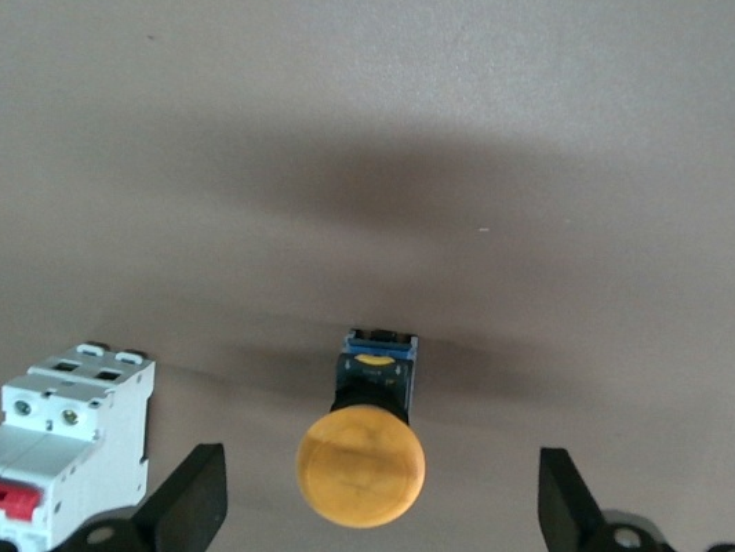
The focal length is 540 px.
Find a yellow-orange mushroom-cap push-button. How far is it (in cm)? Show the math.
Position in the image: (359, 457)
Edges: (297, 467), (424, 467)
Apparent size = 424 - 297 = 127 px
Real size ≈ 3.8 cm
Depth = focal length * real size / apparent size = 540 * 3.8 / 127 = 16.2 cm
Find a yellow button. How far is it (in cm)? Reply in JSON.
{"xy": [371, 360], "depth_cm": 19.5}
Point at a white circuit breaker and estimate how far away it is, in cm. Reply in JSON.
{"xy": [65, 461], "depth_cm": 18.8}
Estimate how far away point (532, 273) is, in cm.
22.2
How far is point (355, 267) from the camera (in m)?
0.223
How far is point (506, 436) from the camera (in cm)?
24.2
